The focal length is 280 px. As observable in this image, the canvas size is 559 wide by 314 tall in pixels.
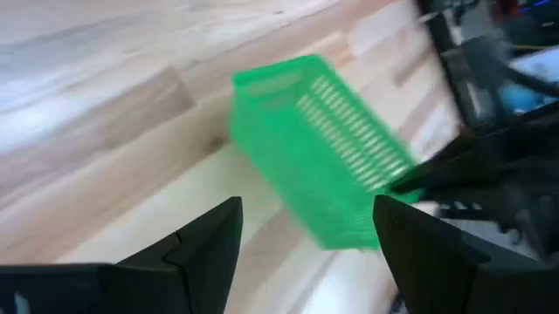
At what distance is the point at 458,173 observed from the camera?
0.199 meters

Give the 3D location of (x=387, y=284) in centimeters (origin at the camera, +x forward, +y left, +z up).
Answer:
(41.1, -15.4, -18.3)

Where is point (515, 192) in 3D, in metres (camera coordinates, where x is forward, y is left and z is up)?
(0.185, -0.154, -0.021)

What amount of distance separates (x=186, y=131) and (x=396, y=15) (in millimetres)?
469

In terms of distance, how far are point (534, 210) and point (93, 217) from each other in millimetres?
300

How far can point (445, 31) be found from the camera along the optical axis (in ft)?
1.967

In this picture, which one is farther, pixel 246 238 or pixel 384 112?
pixel 384 112

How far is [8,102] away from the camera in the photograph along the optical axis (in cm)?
17.5

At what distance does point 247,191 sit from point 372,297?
9.76 inches

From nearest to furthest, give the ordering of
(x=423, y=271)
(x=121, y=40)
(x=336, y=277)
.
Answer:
(x=423, y=271), (x=121, y=40), (x=336, y=277)

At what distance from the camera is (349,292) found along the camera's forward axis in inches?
14.05

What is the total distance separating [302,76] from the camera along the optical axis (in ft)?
0.818

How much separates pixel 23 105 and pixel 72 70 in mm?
39

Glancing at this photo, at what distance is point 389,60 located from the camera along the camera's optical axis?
0.486 m

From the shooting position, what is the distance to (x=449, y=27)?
0.600 meters

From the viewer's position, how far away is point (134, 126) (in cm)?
22.0
